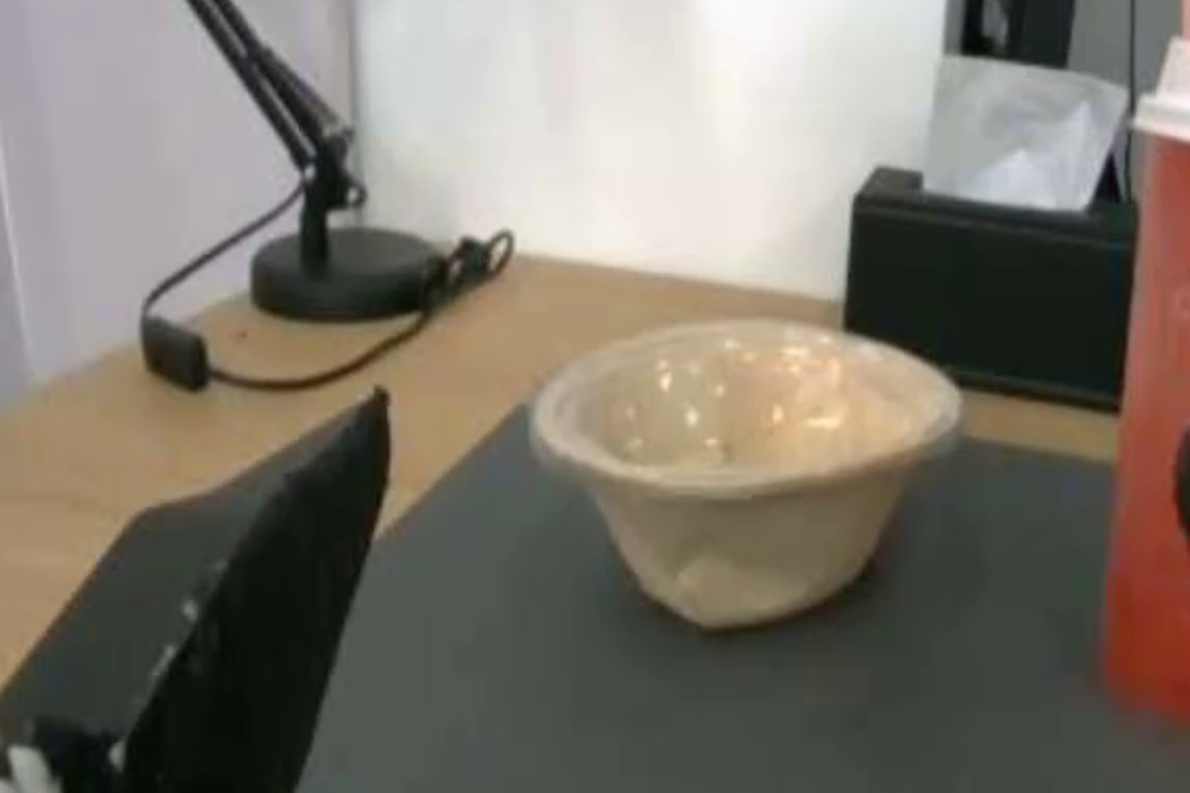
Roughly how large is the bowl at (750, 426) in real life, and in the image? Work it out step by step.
Physical size ≈ 13.5 cm
Opposite edges: (673, 328), (861, 568)
Size in the image = √((861 - 673)² + (568 - 328)²) = 305 px
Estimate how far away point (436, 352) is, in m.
0.711
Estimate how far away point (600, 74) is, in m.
0.896
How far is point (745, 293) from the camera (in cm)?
88.2
